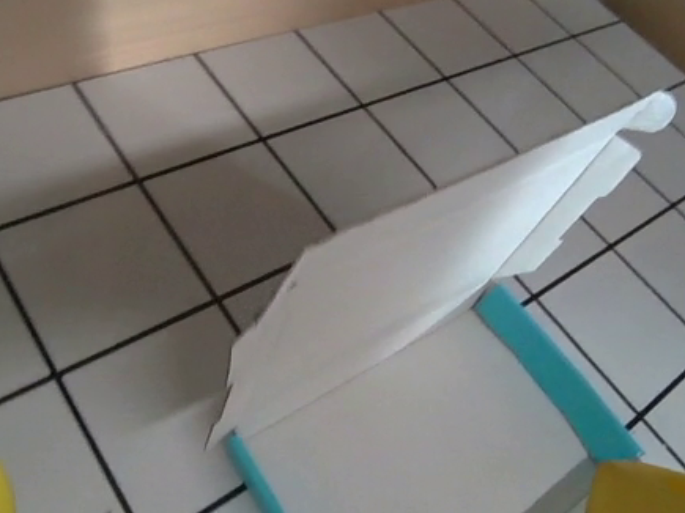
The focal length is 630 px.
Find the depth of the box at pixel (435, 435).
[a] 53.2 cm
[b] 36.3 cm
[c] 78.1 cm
b
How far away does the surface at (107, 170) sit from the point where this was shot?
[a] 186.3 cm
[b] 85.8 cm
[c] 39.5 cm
c
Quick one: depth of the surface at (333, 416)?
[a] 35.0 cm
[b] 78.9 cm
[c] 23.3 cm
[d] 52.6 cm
a
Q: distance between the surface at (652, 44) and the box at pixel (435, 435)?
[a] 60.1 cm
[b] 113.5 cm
a
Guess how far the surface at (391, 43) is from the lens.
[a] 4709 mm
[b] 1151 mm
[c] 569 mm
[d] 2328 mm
c
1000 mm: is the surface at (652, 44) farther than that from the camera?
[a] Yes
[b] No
b
